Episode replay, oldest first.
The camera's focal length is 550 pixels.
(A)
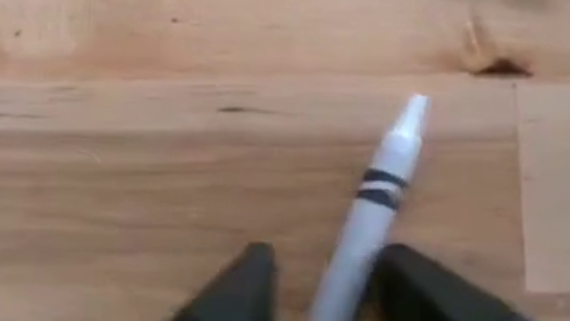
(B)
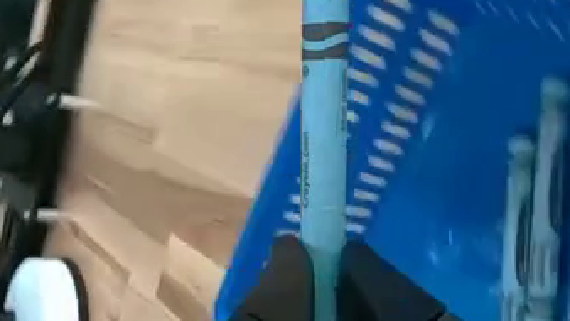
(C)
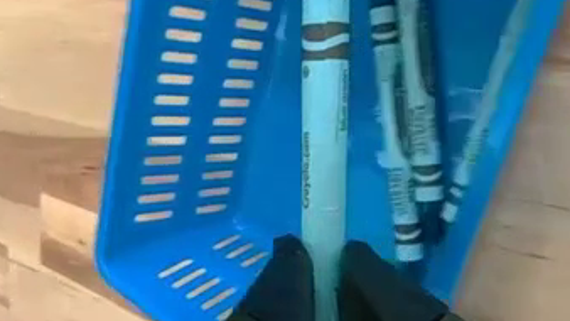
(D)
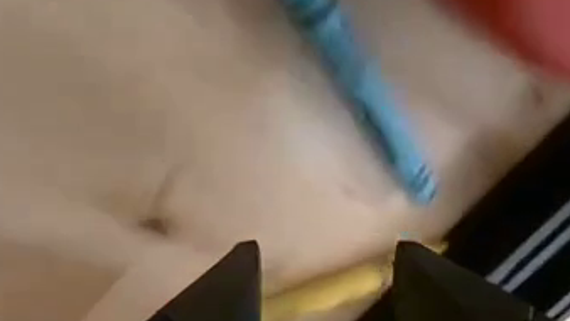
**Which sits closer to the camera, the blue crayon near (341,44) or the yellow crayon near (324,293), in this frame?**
the blue crayon

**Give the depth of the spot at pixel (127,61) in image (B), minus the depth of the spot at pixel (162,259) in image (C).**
9.5 inches

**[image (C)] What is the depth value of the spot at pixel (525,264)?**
6.1 inches

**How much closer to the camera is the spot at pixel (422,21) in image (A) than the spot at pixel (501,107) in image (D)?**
1.4 inches

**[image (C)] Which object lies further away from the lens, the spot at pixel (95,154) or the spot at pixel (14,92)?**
the spot at pixel (14,92)

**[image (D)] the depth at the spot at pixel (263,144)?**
5.0 inches

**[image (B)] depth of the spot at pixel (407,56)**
7.7 inches

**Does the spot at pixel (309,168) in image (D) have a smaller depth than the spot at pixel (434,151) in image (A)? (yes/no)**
no

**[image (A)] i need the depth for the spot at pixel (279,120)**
4.6 inches

